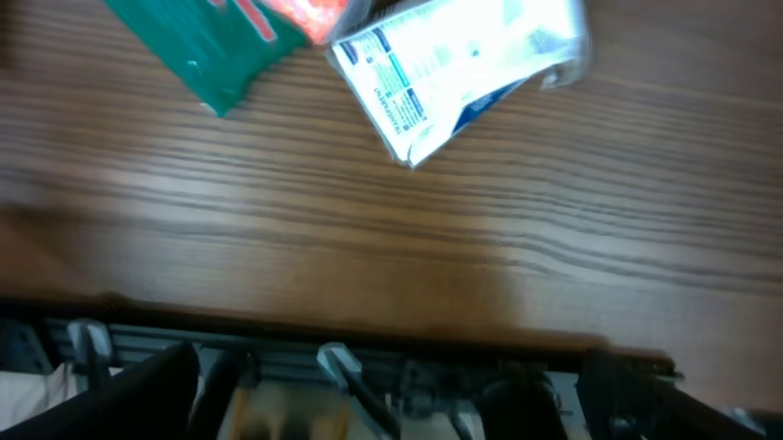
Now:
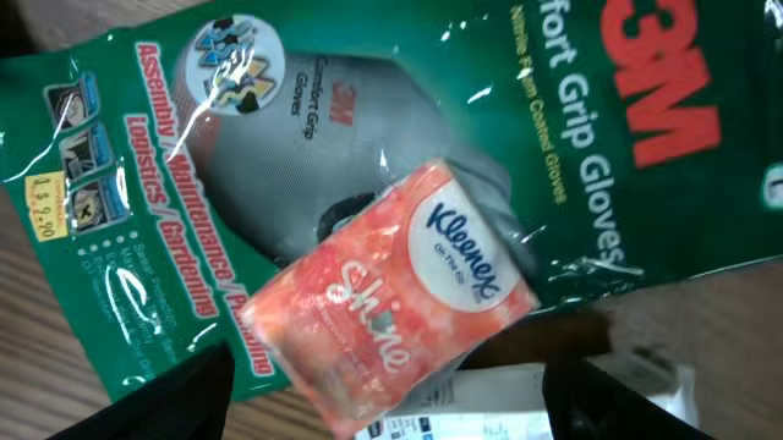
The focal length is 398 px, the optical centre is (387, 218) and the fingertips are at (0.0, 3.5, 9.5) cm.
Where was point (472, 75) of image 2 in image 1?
out of view
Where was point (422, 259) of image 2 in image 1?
out of view
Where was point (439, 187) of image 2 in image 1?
out of view
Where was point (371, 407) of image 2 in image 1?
[326, 8]
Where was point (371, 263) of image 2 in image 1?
out of view
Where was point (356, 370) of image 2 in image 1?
out of view
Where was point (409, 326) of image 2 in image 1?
out of view
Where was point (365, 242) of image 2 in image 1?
out of view
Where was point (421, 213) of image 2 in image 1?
out of view
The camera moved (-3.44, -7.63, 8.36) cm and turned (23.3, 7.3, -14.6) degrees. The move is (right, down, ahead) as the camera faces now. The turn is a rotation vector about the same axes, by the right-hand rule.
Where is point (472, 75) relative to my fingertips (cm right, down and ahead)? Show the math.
In image 1: out of view, so can't triangulate
Depth ~ 13.0 cm
Right of the camera = (x - centre x) * depth / focal length = (472 - 387) * 13.0 / 398 = 2.8 cm
Down from the camera = (y - centre y) * depth / focal length = (75 - 218) * 13.0 / 398 = -4.7 cm
From the fingertips = (right, down, depth) - fingertips = (2.8, -4.7, 13.0) - (0.0, 3.5, 9.5) = (2.8, -8.2, 3.5) cm
Between the fingers? no
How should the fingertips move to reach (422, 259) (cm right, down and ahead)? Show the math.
In image 1: out of view, so can't triangulate
Depth ~ 11.1 cm
Right of the camera = (x - centre x) * depth / focal length = (422 - 387) * 11.1 / 398 = 1.0 cm
Down from the camera = (y - centre y) * depth / focal length = (259 - 218) * 11.1 / 398 = 1.1 cm
From the fingertips = (right, down, depth) - fingertips = (1.0, 1.1, 11.1) - (0.0, 3.5, 9.5) = (1.0, -2.4, 1.6) cm
Between the fingers? no
